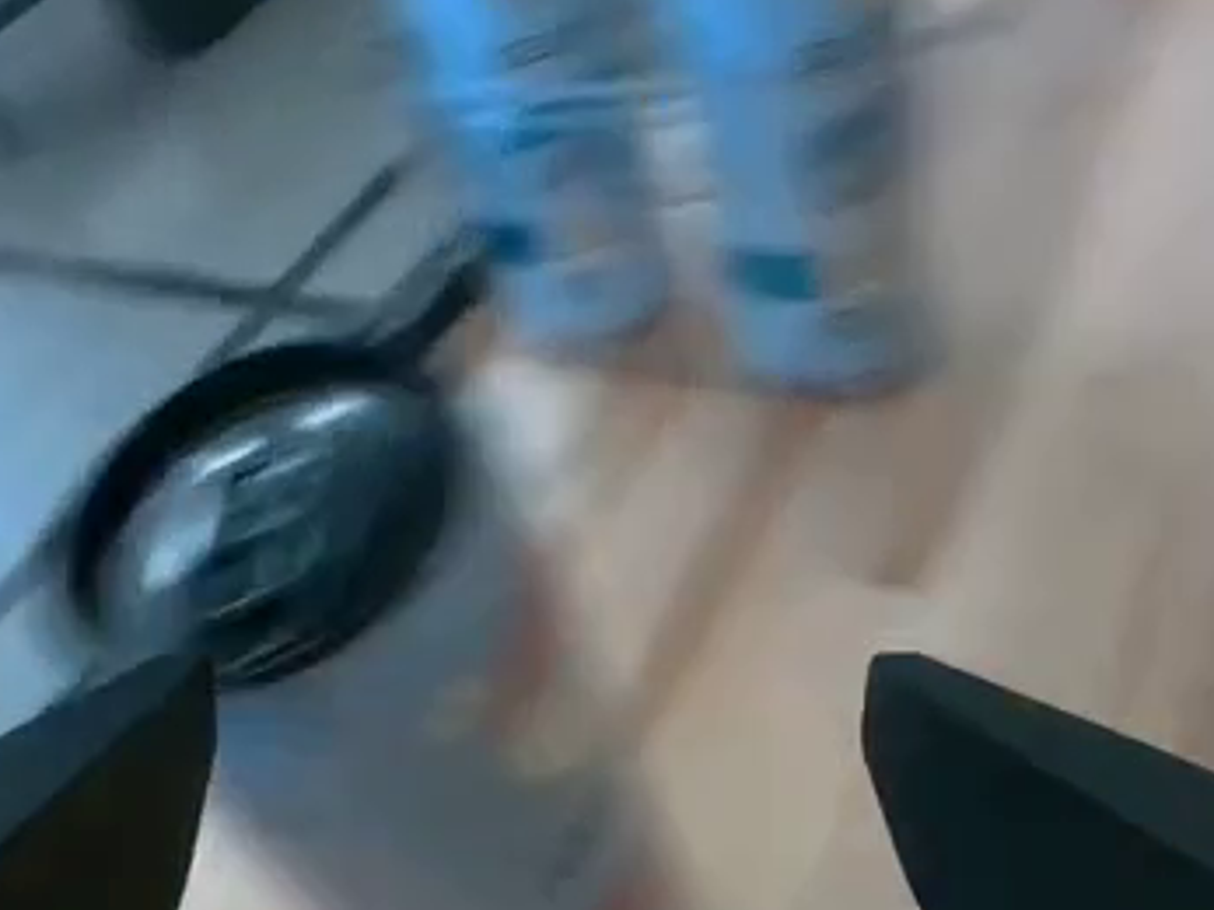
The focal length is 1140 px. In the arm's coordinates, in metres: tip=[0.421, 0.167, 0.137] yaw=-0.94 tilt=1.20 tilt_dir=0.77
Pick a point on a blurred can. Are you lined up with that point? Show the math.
Blurred can: at (372, 712)
Spot straight below the gripper: below the picture
Offset right in the picture ≈ -0.019 m
Offset up in the picture ≈ 0.003 m
Picture right, in the arm's axes = (cos(yaw), sin(yaw)) = (cos(-0.94), sin(-0.94)) = (0.590, -0.808)
Picture up, in the arm's axes = (-sin(yaw), cos(yaw)) = (0.808, 0.590)
Move = offset right × picture right + offset up × picture up = -0.019 × (0.590, -0.808) + 0.003 × (0.808, 0.590) = (-0.009, 0.017) m
New position = tip + move = (0.421, 0.167) + (-0.009, 0.017) = (0.412, 0.184) m
Length of the move = √((-0.009)² + 0.017²) = 0.019 m
Lined up (within 0.02 m)? 0.019 < 0.02, so yes
